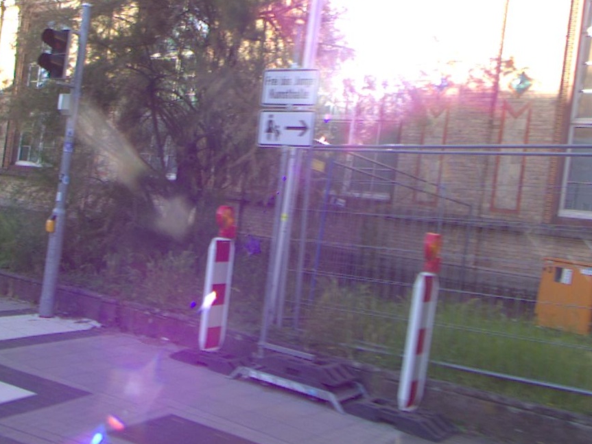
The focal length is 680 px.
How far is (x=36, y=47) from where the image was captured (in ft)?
28.8

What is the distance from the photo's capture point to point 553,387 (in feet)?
17.4

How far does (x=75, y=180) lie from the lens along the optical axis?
801 centimetres

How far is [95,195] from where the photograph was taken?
8.30 metres

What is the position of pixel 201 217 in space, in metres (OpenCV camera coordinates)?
(-1.34, -0.06, 9.42)

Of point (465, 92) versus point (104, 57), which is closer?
point (104, 57)

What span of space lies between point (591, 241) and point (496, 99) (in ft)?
8.64

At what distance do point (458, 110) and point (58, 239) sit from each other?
6982 millimetres

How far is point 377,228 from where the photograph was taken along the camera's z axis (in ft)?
39.8

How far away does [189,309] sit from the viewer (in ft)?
24.2

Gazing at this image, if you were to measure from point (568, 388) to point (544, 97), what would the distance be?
6581 mm

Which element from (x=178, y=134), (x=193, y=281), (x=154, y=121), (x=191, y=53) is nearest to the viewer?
(x=193, y=281)

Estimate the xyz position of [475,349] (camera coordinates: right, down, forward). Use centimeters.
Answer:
(149, 103, 580)

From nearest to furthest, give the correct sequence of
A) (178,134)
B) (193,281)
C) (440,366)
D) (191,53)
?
(440,366), (193,281), (191,53), (178,134)

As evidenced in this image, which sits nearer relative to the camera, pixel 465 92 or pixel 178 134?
pixel 178 134

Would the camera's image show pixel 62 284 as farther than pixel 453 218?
No

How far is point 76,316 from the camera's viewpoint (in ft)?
25.4

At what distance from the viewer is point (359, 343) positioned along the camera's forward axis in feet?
20.9

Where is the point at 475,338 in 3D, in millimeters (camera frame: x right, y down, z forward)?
(1522, 956, 5873)

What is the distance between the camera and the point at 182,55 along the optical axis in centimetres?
880

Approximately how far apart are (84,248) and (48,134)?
1610 millimetres

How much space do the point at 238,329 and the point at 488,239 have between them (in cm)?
549

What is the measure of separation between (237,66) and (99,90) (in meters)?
1.92
